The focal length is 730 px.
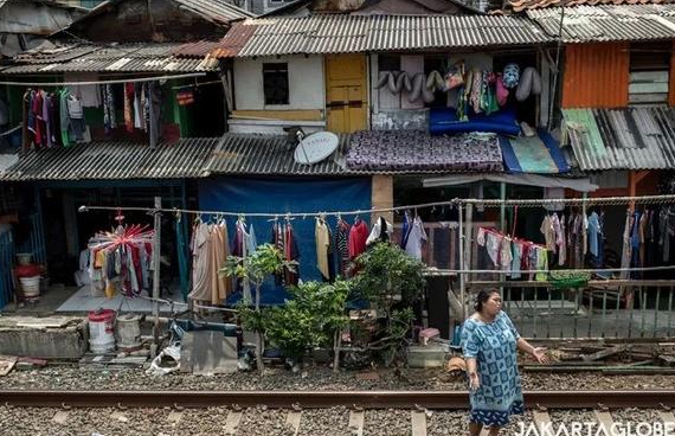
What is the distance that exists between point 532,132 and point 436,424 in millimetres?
7904

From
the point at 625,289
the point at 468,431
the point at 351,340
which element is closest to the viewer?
the point at 468,431

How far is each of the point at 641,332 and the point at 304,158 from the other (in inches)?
274

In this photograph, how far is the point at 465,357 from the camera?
7.48 meters

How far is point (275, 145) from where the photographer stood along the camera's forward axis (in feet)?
51.2

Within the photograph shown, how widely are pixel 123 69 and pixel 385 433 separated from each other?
32.9 ft

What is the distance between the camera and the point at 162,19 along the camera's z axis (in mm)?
19446

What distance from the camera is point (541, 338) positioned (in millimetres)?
12040

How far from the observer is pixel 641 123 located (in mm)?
14599

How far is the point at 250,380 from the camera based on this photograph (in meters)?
11.3

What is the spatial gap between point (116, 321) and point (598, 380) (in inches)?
314

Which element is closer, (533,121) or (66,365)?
(66,365)

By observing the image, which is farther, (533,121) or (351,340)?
(533,121)

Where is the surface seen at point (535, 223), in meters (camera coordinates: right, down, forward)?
(4.17, 0.11, 15.49)

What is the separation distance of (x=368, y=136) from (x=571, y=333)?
571cm

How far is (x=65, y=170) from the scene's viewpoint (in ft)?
49.4

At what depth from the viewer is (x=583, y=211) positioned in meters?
13.3

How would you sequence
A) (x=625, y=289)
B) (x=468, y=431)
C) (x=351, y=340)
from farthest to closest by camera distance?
(x=625, y=289) → (x=351, y=340) → (x=468, y=431)

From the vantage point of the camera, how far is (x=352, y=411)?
9.78 meters

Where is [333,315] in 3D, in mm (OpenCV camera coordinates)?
(-65, 1524, 11445)

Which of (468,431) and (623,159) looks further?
(623,159)

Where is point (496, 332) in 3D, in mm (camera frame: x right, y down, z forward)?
(1648, 1183, 7609)

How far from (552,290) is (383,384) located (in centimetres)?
513
